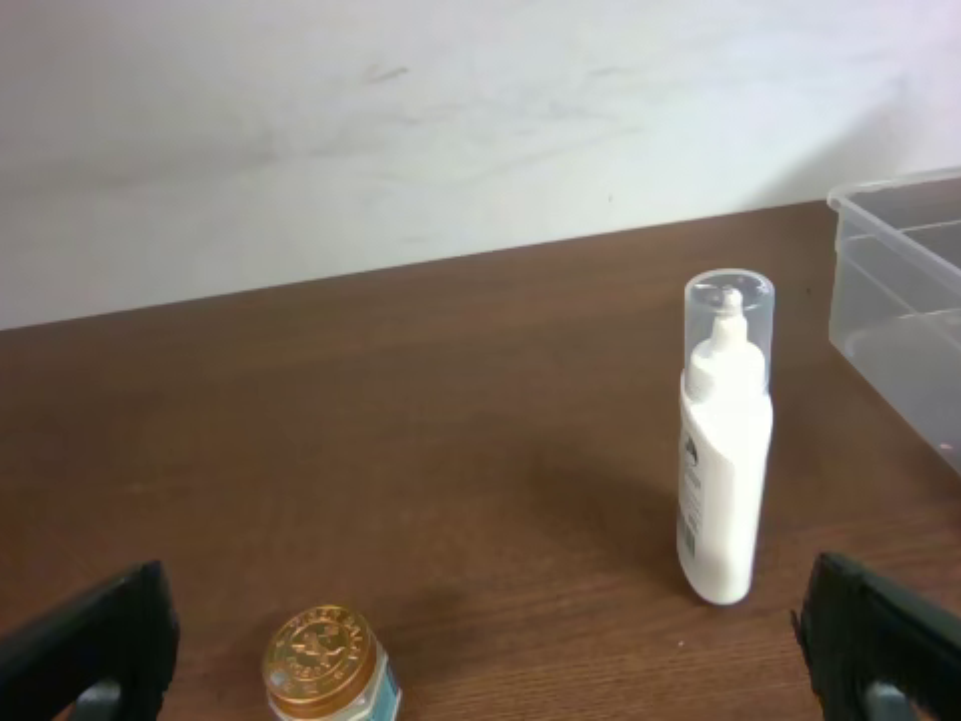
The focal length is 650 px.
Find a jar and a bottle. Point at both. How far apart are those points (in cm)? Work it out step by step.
Jar: at (327, 665), depth ≈ 21.9 cm
Bottle: at (725, 453), depth ≈ 22.5 cm
Gap in the image plane ≈ 15.4 cm
Depth gap = 22.5 - 21.9 = 0.6 cm
Straight-line distance = sqrt(gap in the image plane^2 + depth gap^2) = sqrt(15.4^2 + 0.6^2) = 15.4 cm
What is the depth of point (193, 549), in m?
0.346
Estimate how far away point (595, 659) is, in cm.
26.4
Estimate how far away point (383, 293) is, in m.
0.582
